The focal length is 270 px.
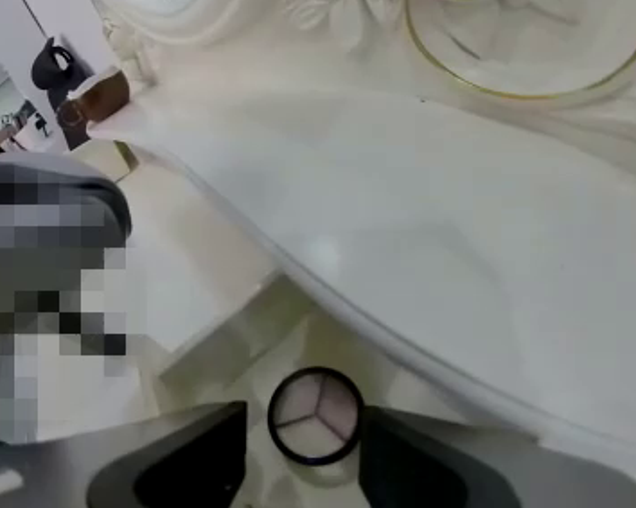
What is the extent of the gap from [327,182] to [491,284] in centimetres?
7.9

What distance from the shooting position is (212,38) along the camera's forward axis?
0.690 feet

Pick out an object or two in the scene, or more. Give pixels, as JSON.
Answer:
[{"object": "round compact", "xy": [318, 417]}]

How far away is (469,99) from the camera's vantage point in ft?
0.419

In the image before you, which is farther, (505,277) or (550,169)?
(550,169)

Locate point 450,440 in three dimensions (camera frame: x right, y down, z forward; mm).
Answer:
(37, 50, 60)

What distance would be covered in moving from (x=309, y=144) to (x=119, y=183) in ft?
1.358

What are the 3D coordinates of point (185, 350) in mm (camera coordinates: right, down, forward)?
(-61, 44, 111)

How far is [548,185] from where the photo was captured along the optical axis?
9.7 cm

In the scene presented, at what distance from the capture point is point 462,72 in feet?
0.391

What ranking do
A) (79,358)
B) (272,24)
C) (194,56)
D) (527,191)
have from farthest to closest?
(194,56) → (79,358) → (272,24) → (527,191)

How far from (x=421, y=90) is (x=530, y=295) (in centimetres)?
13.2

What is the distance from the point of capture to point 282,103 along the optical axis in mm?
195

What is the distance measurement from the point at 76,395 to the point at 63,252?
220 mm

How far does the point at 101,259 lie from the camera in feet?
0.248

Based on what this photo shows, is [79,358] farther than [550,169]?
Yes

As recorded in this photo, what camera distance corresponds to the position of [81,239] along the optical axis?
67mm

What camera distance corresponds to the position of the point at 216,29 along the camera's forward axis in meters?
0.195
